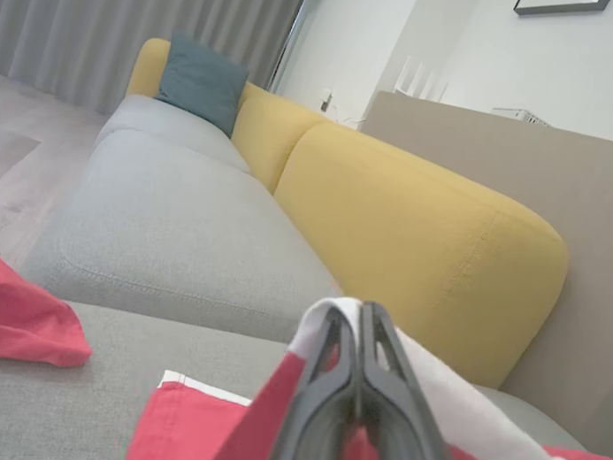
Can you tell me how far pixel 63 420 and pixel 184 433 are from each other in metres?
0.082

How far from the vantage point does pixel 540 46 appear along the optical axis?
5.096 ft

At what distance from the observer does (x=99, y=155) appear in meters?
1.196

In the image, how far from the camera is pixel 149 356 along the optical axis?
409 millimetres

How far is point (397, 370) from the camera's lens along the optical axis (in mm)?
82

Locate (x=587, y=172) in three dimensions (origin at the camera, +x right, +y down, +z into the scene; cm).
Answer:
(61.8, -12.9, 90.2)

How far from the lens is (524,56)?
5.290 feet

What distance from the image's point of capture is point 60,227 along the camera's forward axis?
701 mm

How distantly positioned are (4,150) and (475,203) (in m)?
1.916

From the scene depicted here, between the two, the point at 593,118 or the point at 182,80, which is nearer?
the point at 593,118

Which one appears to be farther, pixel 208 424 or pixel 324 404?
pixel 208 424

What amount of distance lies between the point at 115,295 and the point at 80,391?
0.293 meters

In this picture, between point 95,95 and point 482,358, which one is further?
point 95,95

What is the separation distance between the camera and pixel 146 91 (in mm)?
2724

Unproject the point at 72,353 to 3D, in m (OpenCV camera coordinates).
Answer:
(-0.182, 0.097, 0.347)

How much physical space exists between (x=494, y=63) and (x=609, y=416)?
4.796ft

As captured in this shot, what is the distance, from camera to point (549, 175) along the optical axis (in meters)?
0.991

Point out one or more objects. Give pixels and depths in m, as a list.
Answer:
- yellow backrest (426,225): 0.842 m
